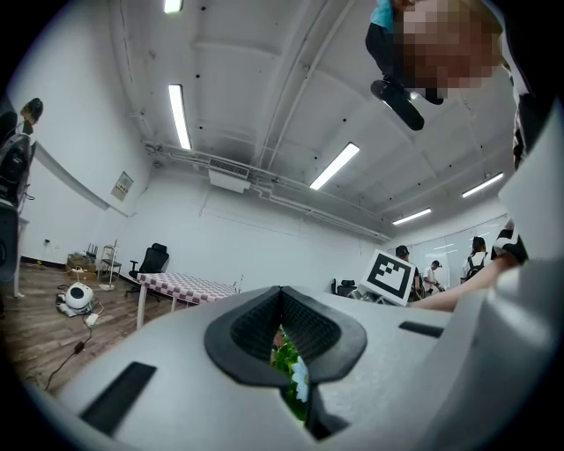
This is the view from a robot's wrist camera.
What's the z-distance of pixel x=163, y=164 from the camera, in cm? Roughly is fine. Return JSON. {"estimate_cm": 292}
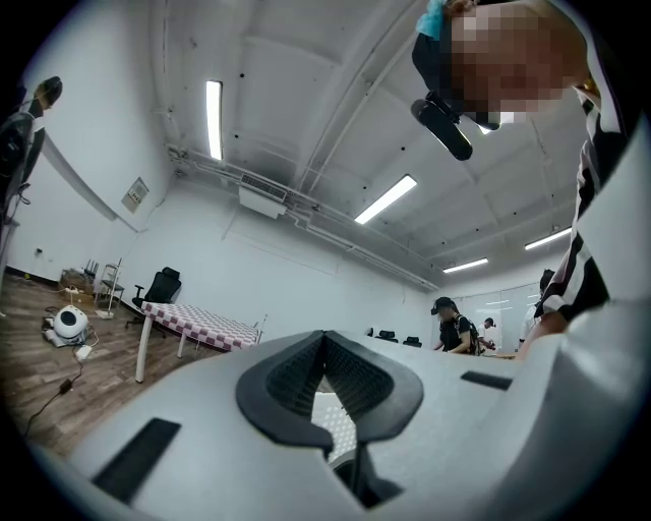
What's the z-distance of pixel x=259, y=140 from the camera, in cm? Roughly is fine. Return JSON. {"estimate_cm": 220}
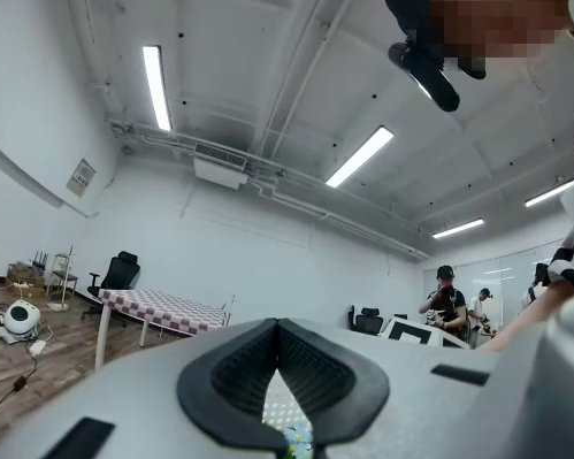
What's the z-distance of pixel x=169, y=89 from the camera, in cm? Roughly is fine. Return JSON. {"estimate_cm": 192}
